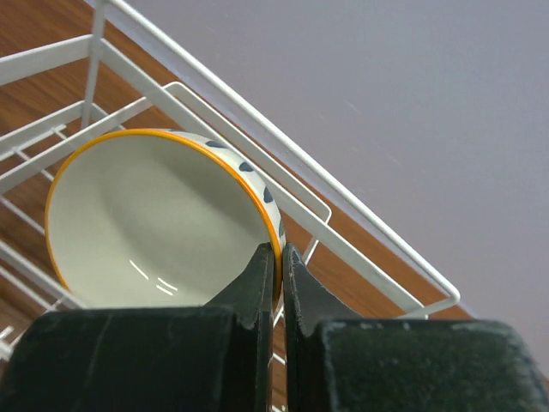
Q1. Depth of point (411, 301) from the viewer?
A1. It's 20.7 centimetres away.

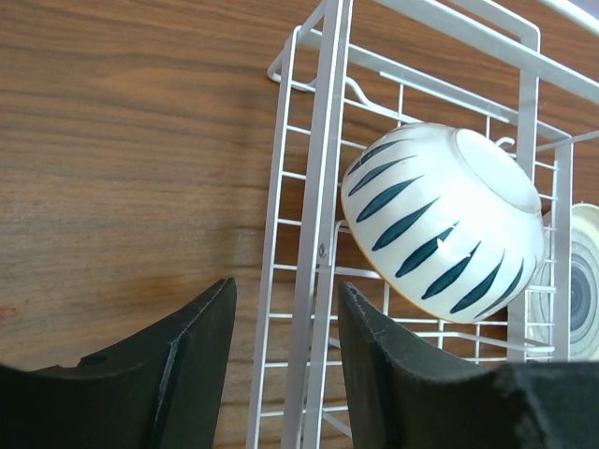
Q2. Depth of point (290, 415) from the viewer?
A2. It's 15.0 centimetres away.

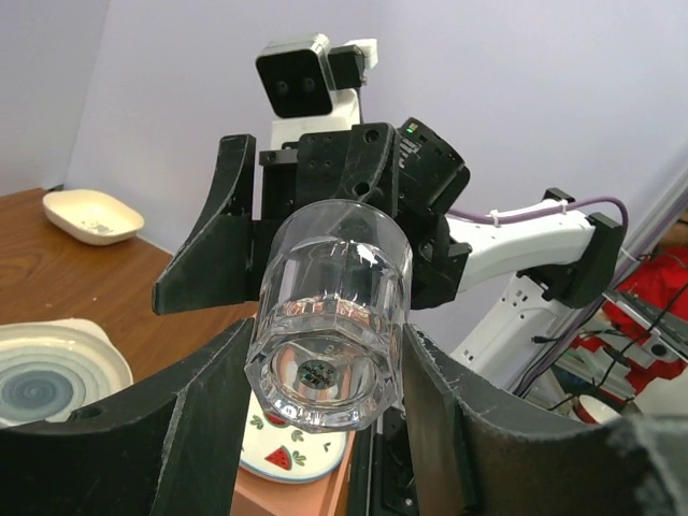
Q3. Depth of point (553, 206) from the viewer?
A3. It's 46.2 centimetres away.

